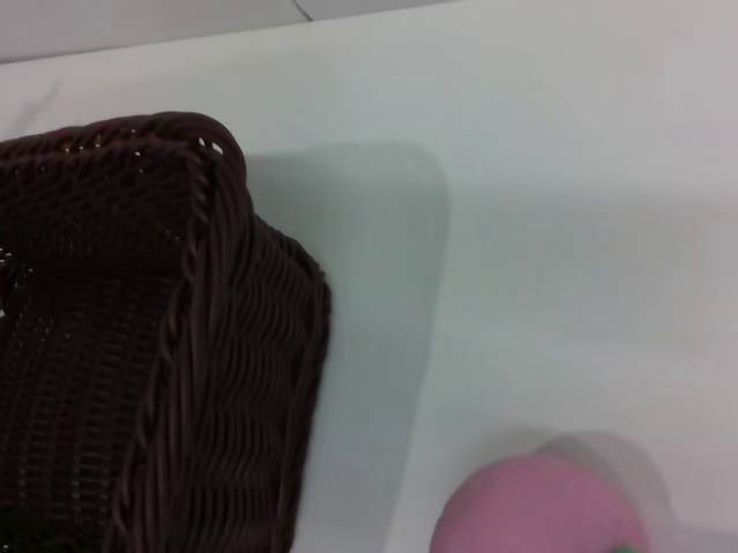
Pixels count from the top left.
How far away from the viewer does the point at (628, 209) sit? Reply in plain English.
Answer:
The scene depth at the point at (628, 209) is 296 mm.
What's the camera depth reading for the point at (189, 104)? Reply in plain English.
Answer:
The point at (189, 104) has a depth from the camera of 470 mm.
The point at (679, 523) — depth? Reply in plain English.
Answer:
The point at (679, 523) has a depth from the camera of 250 mm.
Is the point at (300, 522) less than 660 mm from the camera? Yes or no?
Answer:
Yes
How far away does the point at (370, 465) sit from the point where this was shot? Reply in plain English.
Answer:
Seen from the camera, the point at (370, 465) lies at a depth of 318 mm.
